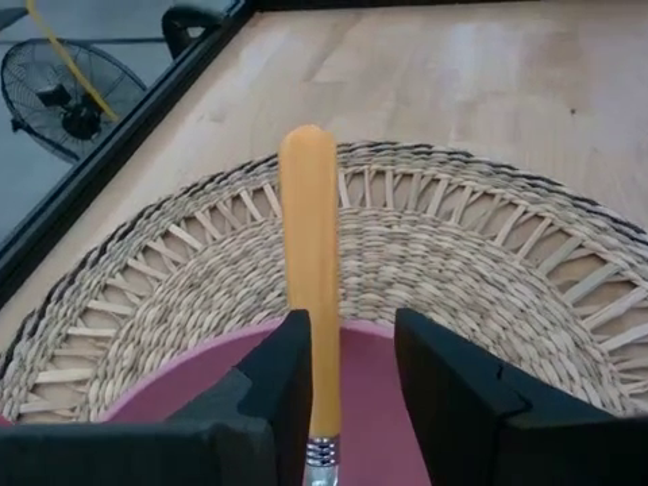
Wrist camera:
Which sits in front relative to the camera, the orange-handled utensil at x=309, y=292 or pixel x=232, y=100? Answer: the orange-handled utensil at x=309, y=292
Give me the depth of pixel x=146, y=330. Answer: 23.9 cm
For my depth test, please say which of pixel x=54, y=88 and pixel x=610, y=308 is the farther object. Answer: pixel x=54, y=88
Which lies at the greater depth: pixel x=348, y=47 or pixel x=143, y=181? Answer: pixel x=348, y=47
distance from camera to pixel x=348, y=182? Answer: 29.4 cm
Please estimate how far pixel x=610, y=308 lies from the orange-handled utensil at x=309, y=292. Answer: 16.8 cm
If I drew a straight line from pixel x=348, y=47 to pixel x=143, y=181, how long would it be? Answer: 23.7 cm
